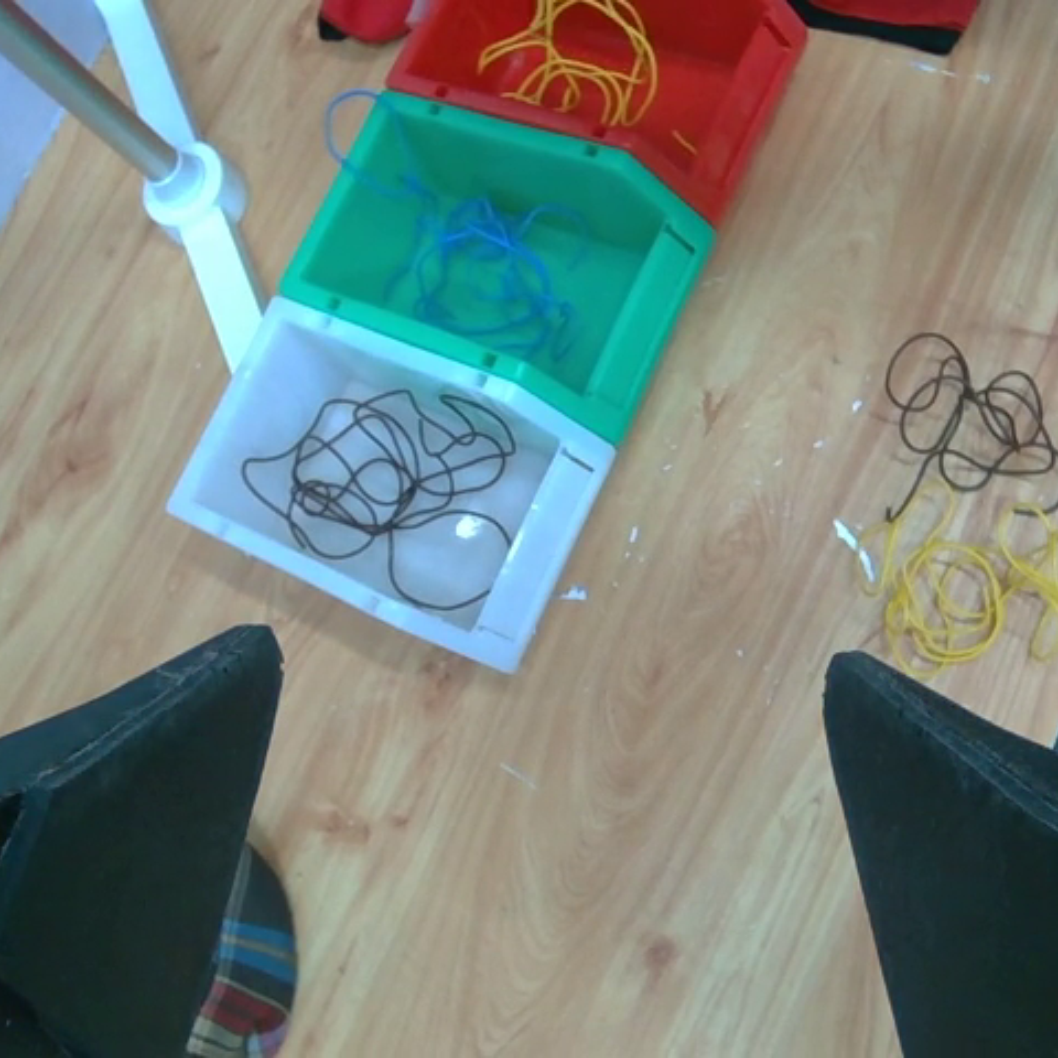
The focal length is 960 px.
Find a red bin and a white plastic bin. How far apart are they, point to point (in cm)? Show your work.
Red bin: pixel (719, 67), depth ≈ 52.2 cm
White plastic bin: pixel (318, 362), depth ≈ 49.8 cm
Offset across the image ≈ 27.2 cm
Depth offset = 52.2 − 49.8 = 2.4 cm
Straight-line distance = √(offset across the image² + depth offset²) = √(27.2² + 2.4²) = 27.3 cm
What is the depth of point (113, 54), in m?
0.645
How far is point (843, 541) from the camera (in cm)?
45.4
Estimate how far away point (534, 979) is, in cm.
44.5
